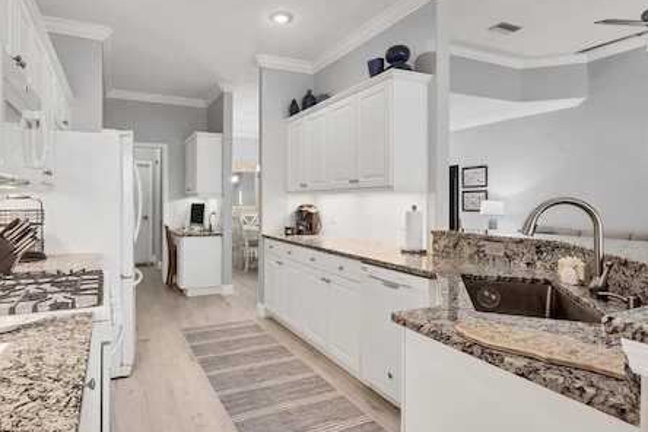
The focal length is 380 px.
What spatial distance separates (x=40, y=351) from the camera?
934 mm

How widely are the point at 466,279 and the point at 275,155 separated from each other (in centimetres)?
283

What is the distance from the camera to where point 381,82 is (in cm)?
293

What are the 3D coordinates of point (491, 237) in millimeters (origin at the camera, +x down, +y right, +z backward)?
(111, 912, -2274)

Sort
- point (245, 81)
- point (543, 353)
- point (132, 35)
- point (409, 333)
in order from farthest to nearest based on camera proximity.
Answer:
1. point (245, 81)
2. point (132, 35)
3. point (409, 333)
4. point (543, 353)

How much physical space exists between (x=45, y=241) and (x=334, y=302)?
2129mm

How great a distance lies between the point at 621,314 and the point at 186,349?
3207mm

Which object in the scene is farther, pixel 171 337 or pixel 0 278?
pixel 171 337

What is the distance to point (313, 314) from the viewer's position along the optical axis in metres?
3.25

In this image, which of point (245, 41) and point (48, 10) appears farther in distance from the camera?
point (245, 41)

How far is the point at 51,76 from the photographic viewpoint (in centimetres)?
233

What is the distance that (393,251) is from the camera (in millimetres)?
3006

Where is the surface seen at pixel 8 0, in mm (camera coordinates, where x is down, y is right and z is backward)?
(-891, -1308, -1389)

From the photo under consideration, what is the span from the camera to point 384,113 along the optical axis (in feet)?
9.57

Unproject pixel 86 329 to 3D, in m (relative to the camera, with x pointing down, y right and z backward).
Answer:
(0.35, -0.74, -1.12)

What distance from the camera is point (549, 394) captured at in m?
0.89

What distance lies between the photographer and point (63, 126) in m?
2.78

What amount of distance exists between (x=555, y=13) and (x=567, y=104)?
71 centimetres

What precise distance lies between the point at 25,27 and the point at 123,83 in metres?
3.49

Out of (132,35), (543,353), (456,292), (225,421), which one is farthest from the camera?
(132,35)

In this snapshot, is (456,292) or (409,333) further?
(456,292)

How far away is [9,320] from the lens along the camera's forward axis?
3.59ft

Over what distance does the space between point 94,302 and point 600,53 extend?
3.65 meters
